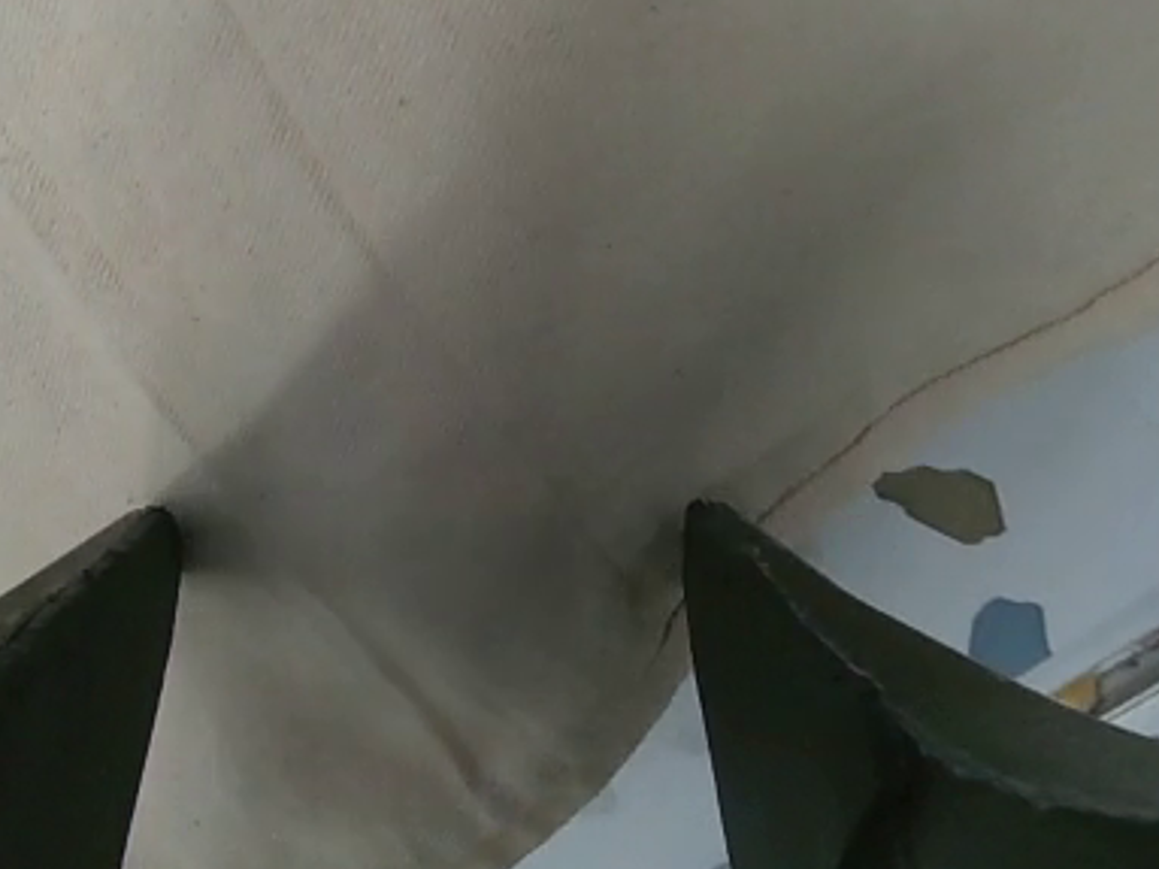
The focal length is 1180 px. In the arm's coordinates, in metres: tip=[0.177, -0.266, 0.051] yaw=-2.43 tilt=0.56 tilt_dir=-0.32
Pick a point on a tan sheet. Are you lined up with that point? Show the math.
Tan sheet: pixel (428, 86)
Going straight down, the gripper lands at: (451, 498)
Error right in the picture ≈ -0.003 m
Error up in the picture ≈ 0.053 m
Picture right, in the arm's axes = (cos(yaw), sin(yaw)) = (cos(-2.43), sin(-2.43)) = (-0.757, -0.653)
Picture up, in the arm's axes = (-sin(yaw), cos(yaw)) = (0.653, -0.757)
Move = error right · picture right + error up · picture up = -0.003 · (-0.757, -0.653) + 0.053 · (0.653, -0.757) = (0.037, -0.038) m
Target = tip + move = (0.177, -0.266) + (0.037, -0.038) = (0.214, -0.304) m
Length of the move = √(0.037² + (-0.038)²) = 0.053 m
Lined up (within 0.02 m)? 0.053 ≥ 0.02, so no
